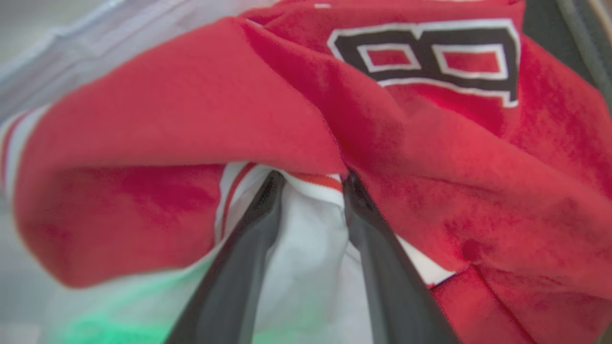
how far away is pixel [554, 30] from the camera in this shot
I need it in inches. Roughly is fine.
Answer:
6 inches from the camera.
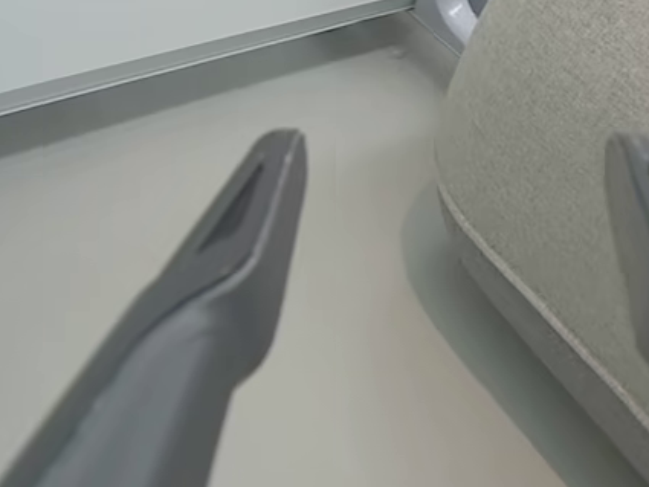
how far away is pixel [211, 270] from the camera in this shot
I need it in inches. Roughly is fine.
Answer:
4 inches from the camera.
